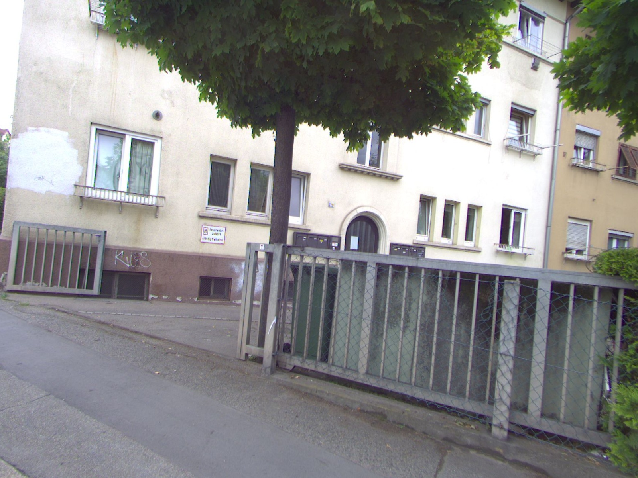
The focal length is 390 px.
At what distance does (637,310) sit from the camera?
2.71 meters

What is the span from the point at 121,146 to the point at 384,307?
19.9 ft

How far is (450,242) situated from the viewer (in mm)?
11074

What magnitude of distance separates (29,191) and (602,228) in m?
16.3

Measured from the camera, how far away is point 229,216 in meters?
8.03

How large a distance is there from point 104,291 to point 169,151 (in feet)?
9.29

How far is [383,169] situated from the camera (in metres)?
9.92

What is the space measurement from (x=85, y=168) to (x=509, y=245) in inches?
491

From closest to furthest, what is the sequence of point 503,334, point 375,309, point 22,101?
point 503,334 < point 375,309 < point 22,101

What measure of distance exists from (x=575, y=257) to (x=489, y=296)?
40.6 ft

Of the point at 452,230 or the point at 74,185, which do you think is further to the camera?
the point at 452,230

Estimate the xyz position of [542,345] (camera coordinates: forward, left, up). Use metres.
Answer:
(2.85, -1.59, -0.73)

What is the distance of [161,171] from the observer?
7.49 metres

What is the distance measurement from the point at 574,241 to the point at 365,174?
8469 mm

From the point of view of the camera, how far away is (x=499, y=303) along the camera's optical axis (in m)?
3.04

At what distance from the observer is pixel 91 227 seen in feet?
22.8

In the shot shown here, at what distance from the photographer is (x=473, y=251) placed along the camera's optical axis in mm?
11247

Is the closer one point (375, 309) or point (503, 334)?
point (503, 334)

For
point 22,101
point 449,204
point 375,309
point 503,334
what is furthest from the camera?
point 449,204

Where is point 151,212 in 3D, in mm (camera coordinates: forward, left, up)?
(7398, 3202, 486)

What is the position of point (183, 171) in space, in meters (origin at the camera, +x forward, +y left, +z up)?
(7.67, 2.67, 1.27)

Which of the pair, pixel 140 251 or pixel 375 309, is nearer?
pixel 375 309

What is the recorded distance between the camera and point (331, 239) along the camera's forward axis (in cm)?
898
